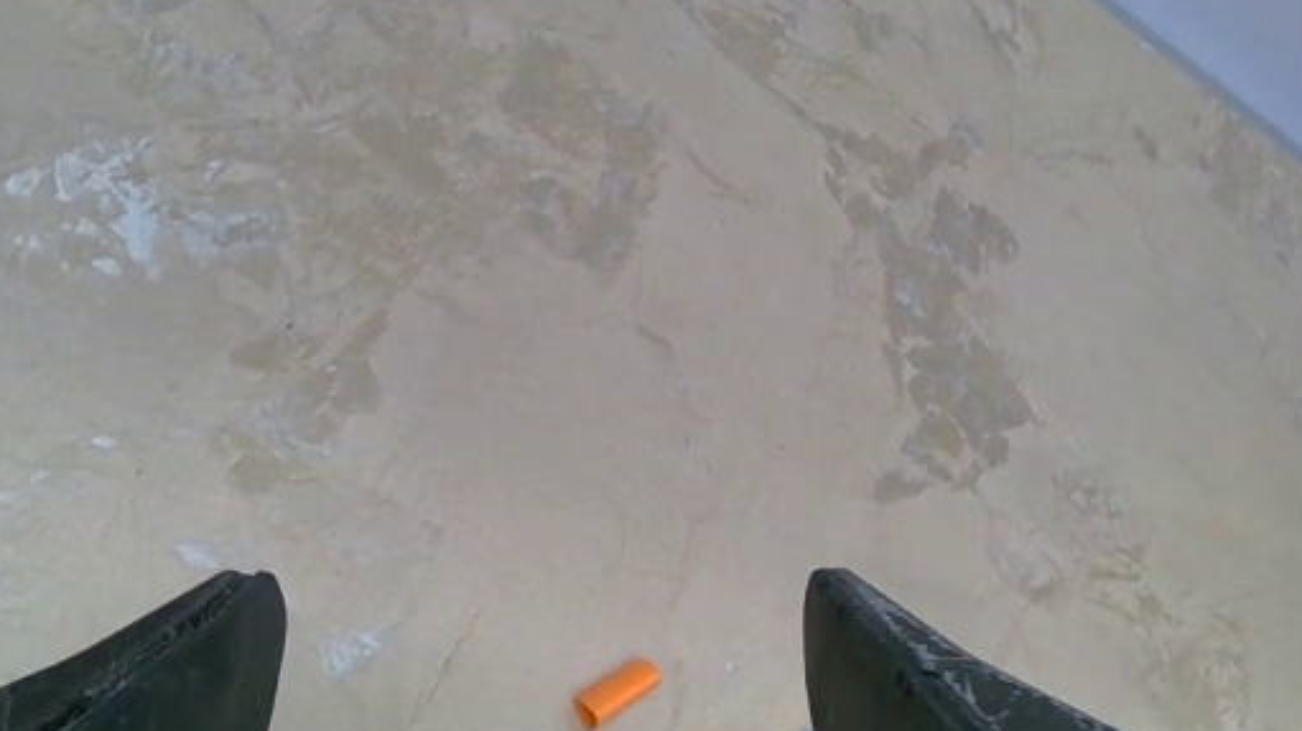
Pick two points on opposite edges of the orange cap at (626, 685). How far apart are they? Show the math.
Physical span: about 3.2 cm
Endpoints: (580, 715), (655, 668)
Span in the image = sqrt((655 - 580)^2 + (715 - 668)^2) = 89 px
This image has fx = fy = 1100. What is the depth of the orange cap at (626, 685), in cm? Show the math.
Depth = focal length * physical span / span in the image = 1100 * 3.2 / 89 = 39.6 cm
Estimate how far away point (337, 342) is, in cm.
35.7
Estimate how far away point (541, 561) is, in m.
0.380
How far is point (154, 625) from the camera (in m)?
0.115
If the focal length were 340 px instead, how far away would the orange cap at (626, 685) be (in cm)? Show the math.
Depth = focal length * physical span / span in the image = 340 * 3.2 / 89 = 12.2 cm
